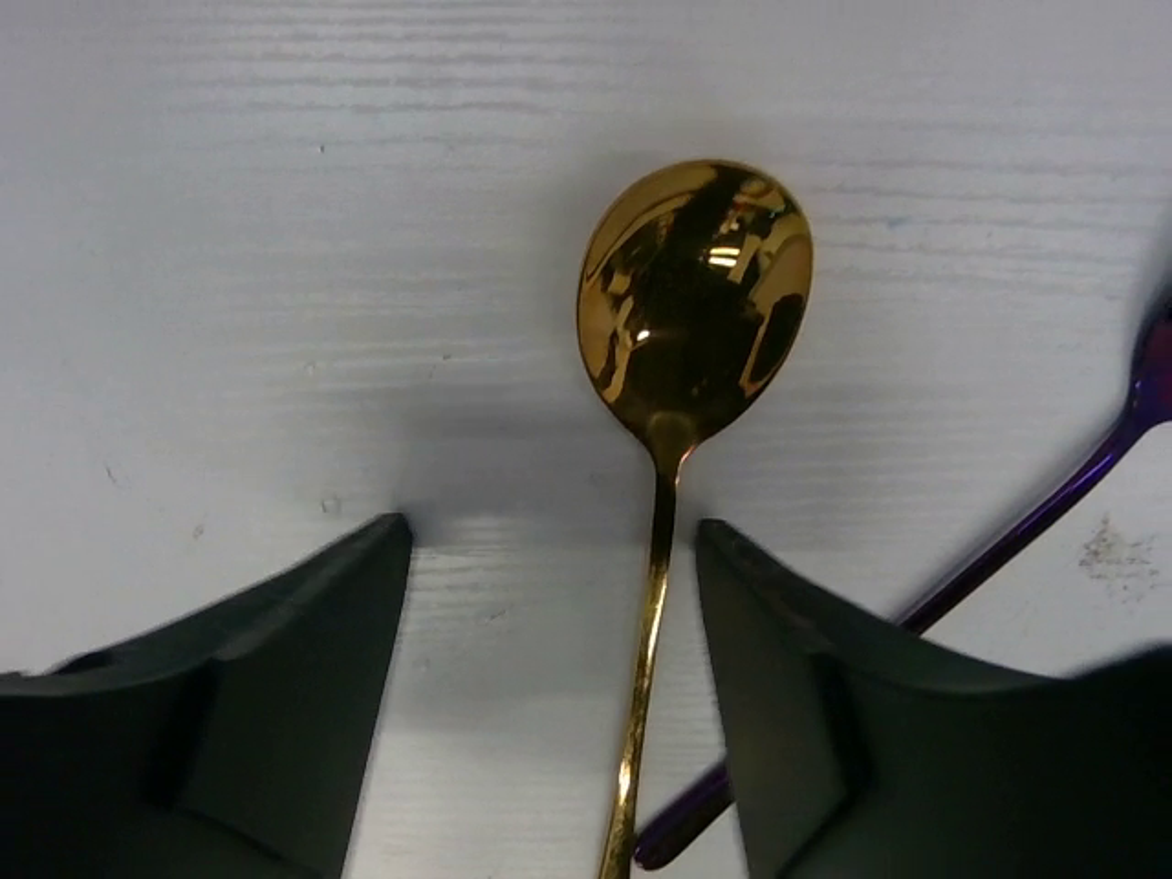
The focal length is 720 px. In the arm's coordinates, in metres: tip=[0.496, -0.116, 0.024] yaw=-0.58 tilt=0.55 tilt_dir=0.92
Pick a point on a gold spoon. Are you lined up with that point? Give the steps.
Gold spoon: pixel (693, 288)
Spot straight below the gripper: (552, 532)
Error right in the image ~ 0.022 m
Error up in the image ~ 0.053 m
Image right, in the arm's axes = (cos(yaw), sin(yaw)) = (cos(-0.58), sin(-0.58)) = (0.836, -0.548)
Image up, in the arm's axes = (-sin(yaw), cos(yaw)) = (0.548, 0.836)
Move = error right * image right + error up * image up = 0.022 * (0.836, -0.548) + 0.053 * (0.548, 0.836) = (0.047, 0.032) m
Goal = tip + move = (0.496, -0.116) + (0.047, 0.032) = (0.543, -0.084) m
Distance to move = sqrt(0.047**2 + 0.032**2) = 0.057 m
Lined up (within 0.02 m)? 0.057 >= 0.02, so no
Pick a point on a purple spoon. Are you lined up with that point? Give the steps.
Purple spoon: pixel (702, 804)
Spot straight below the gripper: (552, 532)
Error right in the image ~ 0.037 m
Error up in the image ~ -0.077 m
Image right, in the arm's axes = (cos(yaw), sin(yaw)) = (cos(-0.58), sin(-0.58)) = (0.836, -0.548)
Image up, in the arm's axes = (-sin(yaw), cos(yaw)) = (0.548, 0.836)
Move = error right * image right + error up * image up = 0.037 * (0.836, -0.548) + (-0.077) * (0.548, 0.836) = (-0.011, -0.085) m
Goal = tip + move = (0.496, -0.116) + (-0.011, -0.085) = (0.485, -0.201) m
Distance to move = sqrt((-0.011)**2 + (-0.085)**2) = 0.086 m
Lined up (within 0.02 m)? 0.086 >= 0.02, so no
